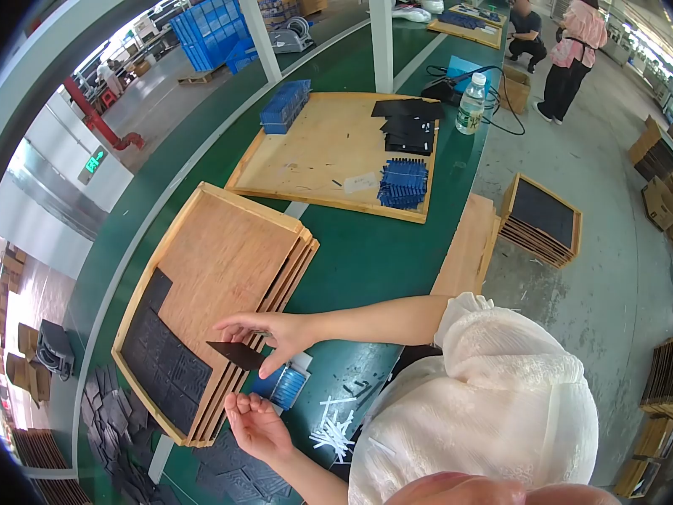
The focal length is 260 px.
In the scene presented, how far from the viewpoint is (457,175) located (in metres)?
0.523

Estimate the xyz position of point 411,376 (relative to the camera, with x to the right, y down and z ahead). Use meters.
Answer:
(0.152, 0.258, 0.474)

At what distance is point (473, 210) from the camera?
893 millimetres

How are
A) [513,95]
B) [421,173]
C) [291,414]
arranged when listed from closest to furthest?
[291,414] < [421,173] < [513,95]

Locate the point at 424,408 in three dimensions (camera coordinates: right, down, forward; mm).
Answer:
(109, 198, 271)

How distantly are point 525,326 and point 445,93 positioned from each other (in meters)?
0.688

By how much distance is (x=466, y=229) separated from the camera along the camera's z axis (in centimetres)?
87.4

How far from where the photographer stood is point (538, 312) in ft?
3.254

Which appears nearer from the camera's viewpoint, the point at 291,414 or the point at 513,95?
the point at 291,414

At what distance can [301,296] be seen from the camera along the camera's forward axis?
18.47 inches

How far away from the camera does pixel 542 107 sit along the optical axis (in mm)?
1421

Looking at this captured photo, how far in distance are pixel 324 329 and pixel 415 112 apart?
566 millimetres

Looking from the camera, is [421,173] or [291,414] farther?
[421,173]

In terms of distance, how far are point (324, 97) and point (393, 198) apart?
0.433 meters

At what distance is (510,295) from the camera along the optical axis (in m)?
1.051

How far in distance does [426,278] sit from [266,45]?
0.865 meters

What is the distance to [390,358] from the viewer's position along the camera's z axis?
16.15 inches

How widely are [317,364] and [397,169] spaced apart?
16.21 inches

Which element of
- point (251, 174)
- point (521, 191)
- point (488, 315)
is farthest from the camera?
point (521, 191)

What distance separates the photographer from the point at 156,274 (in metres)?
0.470

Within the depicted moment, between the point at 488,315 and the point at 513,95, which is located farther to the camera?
the point at 513,95

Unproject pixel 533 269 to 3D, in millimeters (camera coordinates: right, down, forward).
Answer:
(1027, 91, 1063)

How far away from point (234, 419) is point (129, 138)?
287.1 centimetres
